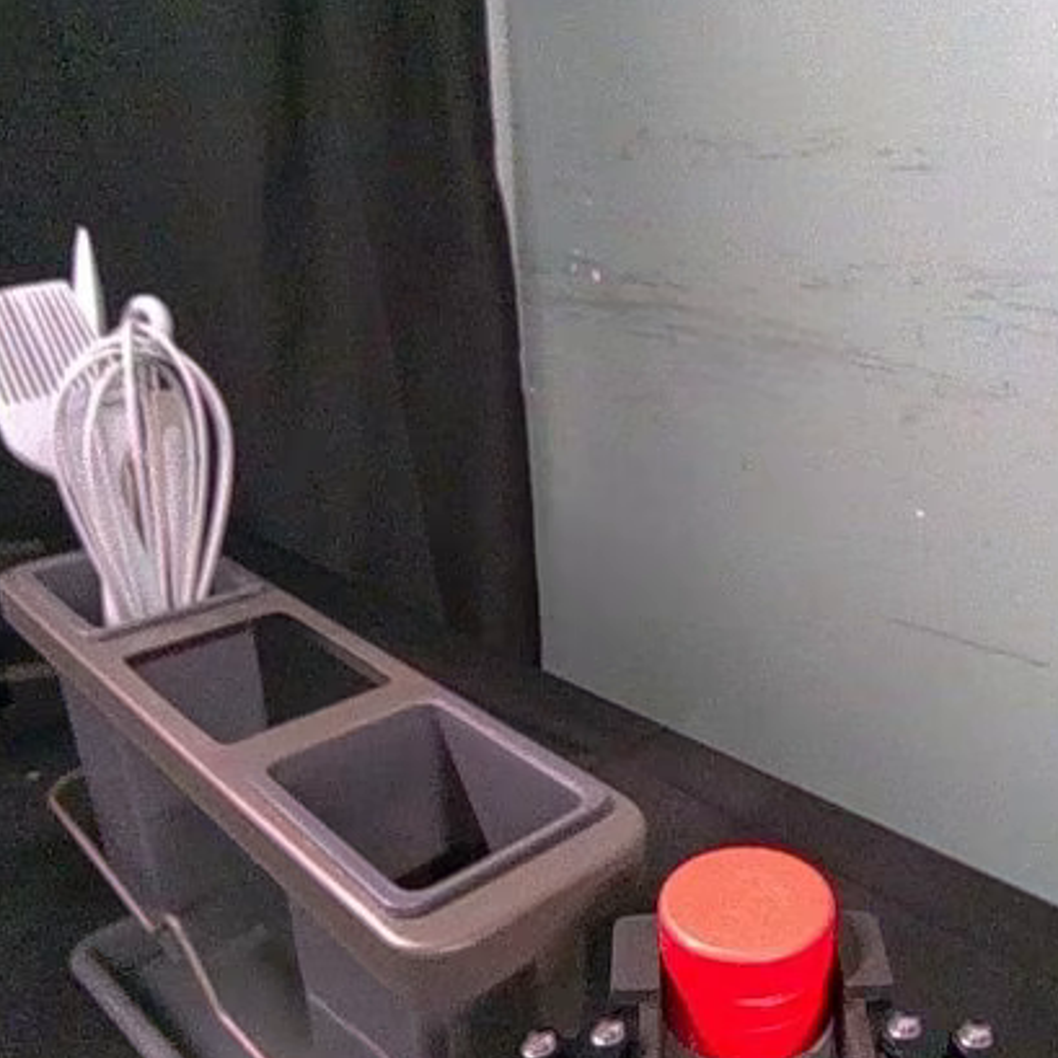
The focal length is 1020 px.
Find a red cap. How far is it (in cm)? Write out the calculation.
Pixel: (743, 917)
Endpoints: (660, 955), (834, 955)
Size in pixels = 834 - 660 = 174 px
Actual size ≈ 2.3 cm
Depth = focal length × actual size / size in pixels = 1020 × 2.3 / 174 = 13.5 cm
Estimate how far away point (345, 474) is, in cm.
95.8
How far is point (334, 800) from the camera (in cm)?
23.7
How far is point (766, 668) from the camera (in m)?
0.905
